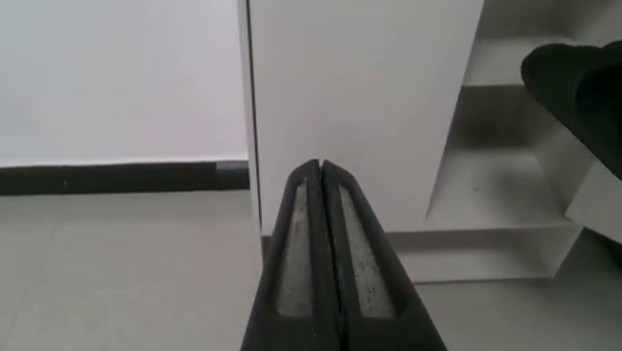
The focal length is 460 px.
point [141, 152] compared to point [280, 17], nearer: point [280, 17]
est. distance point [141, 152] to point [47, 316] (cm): 29.2
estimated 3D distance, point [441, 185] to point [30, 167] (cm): 66.5
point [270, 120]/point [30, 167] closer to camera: point [270, 120]
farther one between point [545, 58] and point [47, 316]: point [47, 316]
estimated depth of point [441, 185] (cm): 65.4
